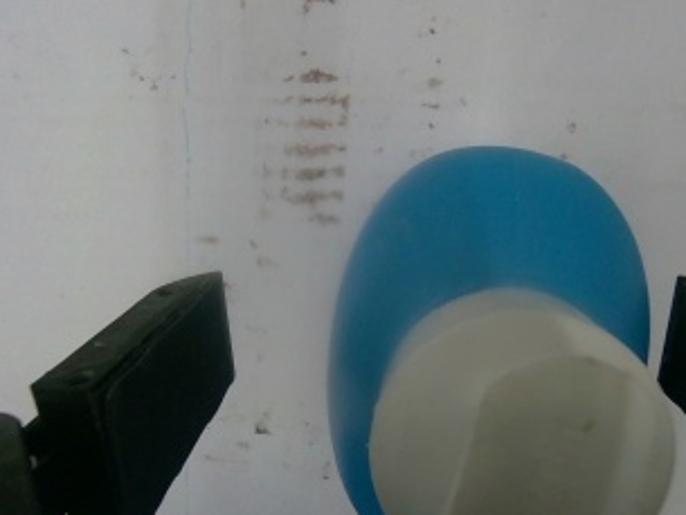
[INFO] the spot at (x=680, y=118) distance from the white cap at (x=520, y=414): 230 mm
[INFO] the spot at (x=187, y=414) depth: 84 mm
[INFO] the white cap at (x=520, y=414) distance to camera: 41 mm
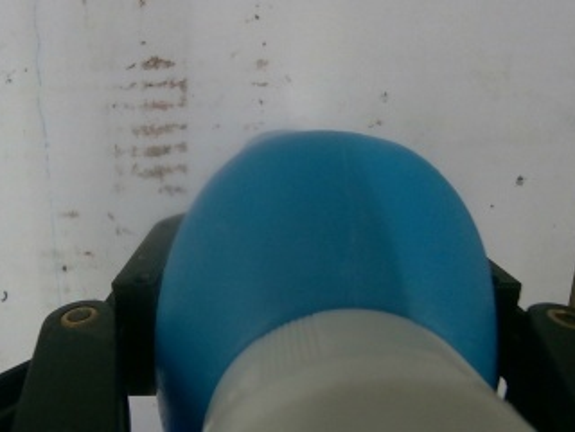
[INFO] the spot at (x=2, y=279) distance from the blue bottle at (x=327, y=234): 226 mm
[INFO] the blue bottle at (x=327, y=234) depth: 71 mm
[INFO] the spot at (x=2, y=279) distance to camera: 213 mm
